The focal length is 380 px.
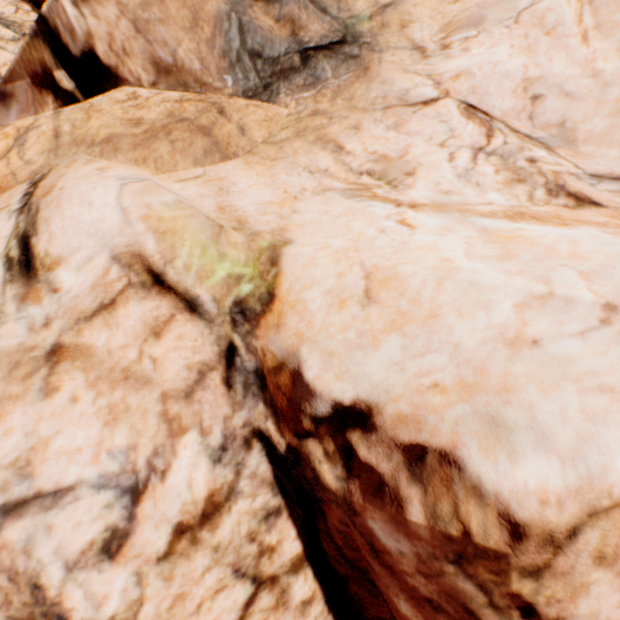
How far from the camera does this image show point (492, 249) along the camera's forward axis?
4.42 metres

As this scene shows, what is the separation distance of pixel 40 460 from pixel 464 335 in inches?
199

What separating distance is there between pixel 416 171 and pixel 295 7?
628 cm

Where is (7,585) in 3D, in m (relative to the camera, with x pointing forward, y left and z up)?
(4.05, 3.24, -2.94)

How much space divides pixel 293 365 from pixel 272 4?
9.62 m

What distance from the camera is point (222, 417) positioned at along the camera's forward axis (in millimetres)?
4907

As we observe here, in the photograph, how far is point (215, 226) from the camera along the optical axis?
5.38 metres

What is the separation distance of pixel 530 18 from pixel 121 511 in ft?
34.6

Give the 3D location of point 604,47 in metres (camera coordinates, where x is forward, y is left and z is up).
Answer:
(6.62, -5.21, 4.67)

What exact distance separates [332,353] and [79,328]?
3154mm

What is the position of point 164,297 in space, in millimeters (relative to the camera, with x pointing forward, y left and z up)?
(4845, 1904, 175)

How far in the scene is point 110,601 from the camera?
4.38 m

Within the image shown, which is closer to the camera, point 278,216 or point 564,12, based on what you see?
point 278,216

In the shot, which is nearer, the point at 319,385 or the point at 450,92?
the point at 319,385

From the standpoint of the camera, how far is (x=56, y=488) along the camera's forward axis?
14.6ft

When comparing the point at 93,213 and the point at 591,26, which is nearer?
the point at 93,213

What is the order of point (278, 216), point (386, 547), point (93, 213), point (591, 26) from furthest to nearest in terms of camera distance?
point (591, 26) > point (278, 216) > point (93, 213) > point (386, 547)

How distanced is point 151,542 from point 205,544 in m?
0.63

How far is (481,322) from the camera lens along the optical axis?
3.80 meters

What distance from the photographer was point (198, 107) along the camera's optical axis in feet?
26.0

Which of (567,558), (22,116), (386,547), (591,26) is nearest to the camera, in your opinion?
(567,558)

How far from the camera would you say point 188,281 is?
500 cm

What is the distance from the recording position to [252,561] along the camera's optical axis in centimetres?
497
